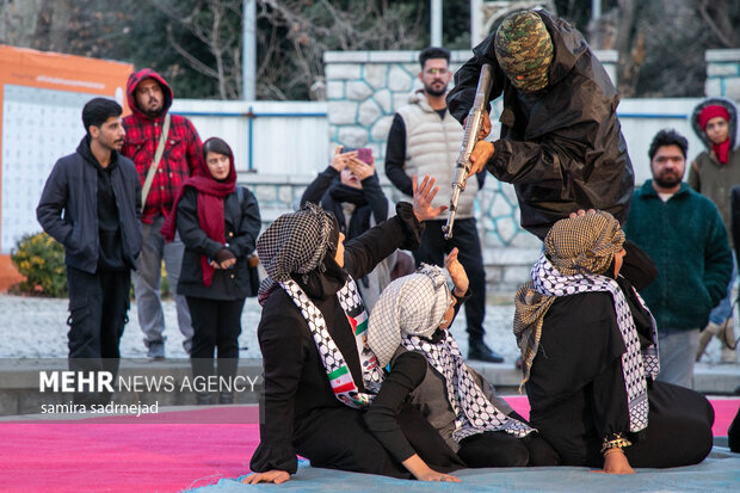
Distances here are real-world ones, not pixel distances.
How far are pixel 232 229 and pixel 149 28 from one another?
92.7 feet

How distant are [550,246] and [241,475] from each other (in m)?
1.47

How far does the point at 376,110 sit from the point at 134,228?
11359 mm

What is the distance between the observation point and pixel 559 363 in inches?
316

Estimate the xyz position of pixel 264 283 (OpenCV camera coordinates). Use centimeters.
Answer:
(-40, 14, 812)

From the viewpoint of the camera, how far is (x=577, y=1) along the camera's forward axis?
1785 inches

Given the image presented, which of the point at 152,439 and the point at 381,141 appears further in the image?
the point at 381,141

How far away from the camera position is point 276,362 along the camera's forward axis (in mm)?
7609

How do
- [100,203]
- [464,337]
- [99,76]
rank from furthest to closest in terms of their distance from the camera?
[99,76] → [464,337] → [100,203]

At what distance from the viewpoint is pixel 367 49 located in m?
38.3

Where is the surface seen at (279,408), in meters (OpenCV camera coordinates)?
(-0.32, 0.57, 7.54)

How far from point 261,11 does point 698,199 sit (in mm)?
26808

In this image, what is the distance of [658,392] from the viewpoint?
841cm

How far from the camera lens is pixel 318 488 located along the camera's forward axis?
7258 millimetres

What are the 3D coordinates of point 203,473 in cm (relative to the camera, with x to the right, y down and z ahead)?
(-63, 86, 811)

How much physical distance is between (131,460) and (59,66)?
583 inches

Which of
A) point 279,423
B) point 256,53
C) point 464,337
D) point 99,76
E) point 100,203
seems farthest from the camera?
point 256,53

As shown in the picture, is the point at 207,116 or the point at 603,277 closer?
the point at 603,277

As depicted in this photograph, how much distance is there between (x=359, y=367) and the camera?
26.4ft

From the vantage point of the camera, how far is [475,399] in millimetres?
8352

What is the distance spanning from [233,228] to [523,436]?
20.3 ft

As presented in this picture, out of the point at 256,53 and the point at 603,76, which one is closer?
the point at 603,76

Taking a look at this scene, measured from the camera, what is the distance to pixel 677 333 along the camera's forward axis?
1273 cm
